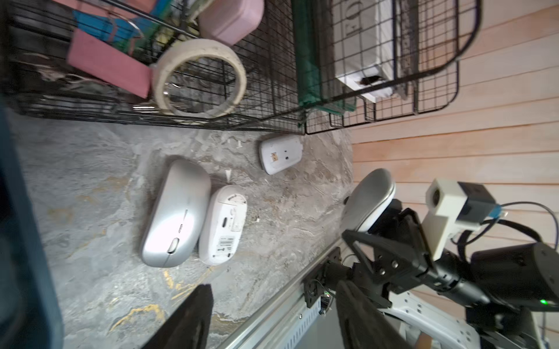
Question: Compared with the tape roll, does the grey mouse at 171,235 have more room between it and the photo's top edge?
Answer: yes

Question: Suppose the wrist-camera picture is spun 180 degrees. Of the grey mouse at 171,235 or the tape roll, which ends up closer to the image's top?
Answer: the grey mouse

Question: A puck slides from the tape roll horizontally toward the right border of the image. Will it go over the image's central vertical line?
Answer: yes

